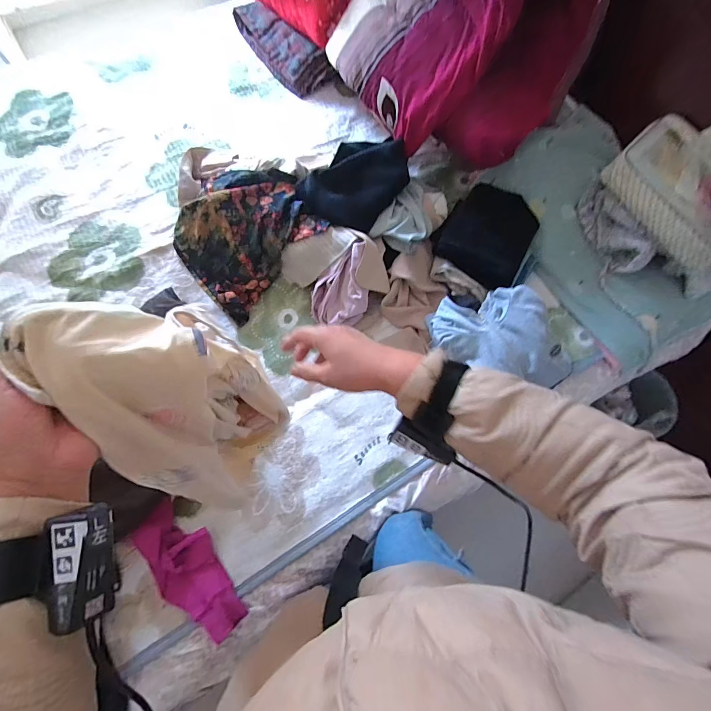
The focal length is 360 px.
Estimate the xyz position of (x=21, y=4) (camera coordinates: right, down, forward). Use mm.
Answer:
(-1613, -1693, 1720)

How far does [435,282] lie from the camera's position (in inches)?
38.76

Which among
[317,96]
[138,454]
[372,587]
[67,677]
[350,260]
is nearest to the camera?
[67,677]

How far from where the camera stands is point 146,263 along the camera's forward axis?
0.955m

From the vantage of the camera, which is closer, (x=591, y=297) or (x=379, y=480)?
(x=379, y=480)

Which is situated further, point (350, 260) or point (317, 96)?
point (317, 96)

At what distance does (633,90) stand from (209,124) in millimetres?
1348

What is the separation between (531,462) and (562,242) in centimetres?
90.7

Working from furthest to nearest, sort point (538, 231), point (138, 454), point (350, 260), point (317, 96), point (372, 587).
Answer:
point (317, 96) > point (538, 231) > point (350, 260) > point (372, 587) > point (138, 454)

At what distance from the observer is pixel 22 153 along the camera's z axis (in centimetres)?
102.0

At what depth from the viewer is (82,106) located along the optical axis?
3.611 feet

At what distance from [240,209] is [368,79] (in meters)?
0.484

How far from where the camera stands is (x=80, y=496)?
10.81 inches

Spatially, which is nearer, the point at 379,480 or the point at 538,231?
the point at 379,480

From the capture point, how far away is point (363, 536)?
81.1cm

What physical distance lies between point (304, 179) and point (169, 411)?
2.593 ft

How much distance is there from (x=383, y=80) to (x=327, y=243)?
0.445 meters

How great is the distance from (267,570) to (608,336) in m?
1.020

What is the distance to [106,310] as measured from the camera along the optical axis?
0.275m

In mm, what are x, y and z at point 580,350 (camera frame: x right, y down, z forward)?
(619, -15, 981)

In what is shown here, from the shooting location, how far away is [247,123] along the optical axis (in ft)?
3.786

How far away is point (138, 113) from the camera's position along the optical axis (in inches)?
44.14

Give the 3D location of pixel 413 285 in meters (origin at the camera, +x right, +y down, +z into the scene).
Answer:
(0.159, -0.191, 0.971)
